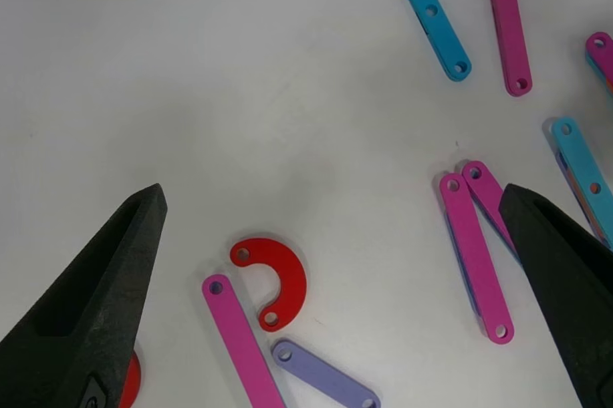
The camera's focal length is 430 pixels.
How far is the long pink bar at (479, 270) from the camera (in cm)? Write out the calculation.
Physical size ≈ 13.0 cm
Edges: (448, 174), (503, 343)
Size in the image = √((503 − 448)² + (343 − 174)²) = 178 px
Distance from the camera = focal length × physical size / size in the image = 430 × 13.0 / 178 = 31.4 cm
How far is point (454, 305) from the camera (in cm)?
32.2
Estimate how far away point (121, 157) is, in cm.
31.6
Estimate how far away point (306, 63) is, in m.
0.33
